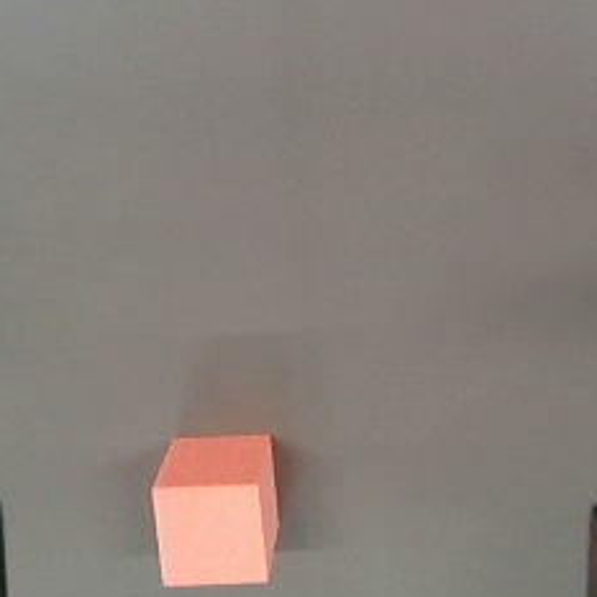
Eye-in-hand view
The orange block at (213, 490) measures 67 millimetres across.
